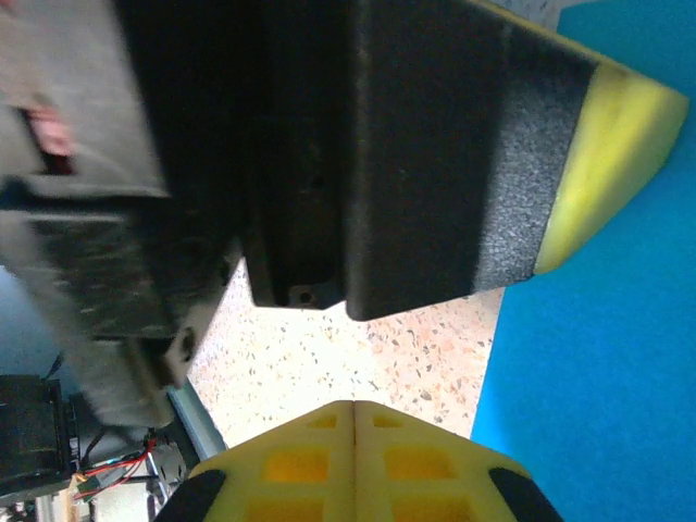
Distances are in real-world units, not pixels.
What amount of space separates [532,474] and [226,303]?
19.7 centimetres

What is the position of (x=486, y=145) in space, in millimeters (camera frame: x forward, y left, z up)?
(61, -20, 17)

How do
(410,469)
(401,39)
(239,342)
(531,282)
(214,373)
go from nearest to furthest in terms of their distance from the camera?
1. (401,39)
2. (410,469)
3. (531,282)
4. (239,342)
5. (214,373)

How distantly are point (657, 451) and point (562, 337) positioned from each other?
0.029 metres

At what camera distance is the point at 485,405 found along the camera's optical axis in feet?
0.399

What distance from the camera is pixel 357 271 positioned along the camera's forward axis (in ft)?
0.251

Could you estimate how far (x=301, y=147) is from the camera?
68 millimetres

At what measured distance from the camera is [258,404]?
236 mm

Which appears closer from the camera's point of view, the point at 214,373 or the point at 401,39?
the point at 401,39

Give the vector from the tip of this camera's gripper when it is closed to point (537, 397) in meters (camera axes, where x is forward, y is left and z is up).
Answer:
(0.017, -0.047, 0.000)

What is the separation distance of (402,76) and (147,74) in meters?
0.032

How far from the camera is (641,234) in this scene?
0.090 meters

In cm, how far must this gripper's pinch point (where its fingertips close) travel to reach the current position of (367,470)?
3.0

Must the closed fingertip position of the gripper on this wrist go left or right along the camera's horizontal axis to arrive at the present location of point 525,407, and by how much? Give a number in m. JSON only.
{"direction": "right", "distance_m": 0.045}

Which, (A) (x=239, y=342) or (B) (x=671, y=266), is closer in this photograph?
(B) (x=671, y=266)

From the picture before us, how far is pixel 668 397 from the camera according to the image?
8.8 cm

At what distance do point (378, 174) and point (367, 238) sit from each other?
12 millimetres

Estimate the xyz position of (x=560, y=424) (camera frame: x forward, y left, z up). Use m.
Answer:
(0.106, -0.053, -0.040)

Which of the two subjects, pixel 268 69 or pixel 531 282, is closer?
pixel 268 69

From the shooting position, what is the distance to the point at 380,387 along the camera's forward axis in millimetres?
157

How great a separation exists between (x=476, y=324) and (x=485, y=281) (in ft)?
0.169

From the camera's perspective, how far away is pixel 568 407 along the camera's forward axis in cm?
10.4

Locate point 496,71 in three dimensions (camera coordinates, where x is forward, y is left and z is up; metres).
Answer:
(0.055, -0.019, 0.025)

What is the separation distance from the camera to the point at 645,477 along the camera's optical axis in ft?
0.302

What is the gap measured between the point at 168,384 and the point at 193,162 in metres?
0.036

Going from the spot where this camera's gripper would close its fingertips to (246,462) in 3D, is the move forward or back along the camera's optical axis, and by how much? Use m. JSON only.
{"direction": "back", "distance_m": 0.027}

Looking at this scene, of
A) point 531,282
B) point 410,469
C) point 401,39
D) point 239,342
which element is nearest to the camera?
point 401,39
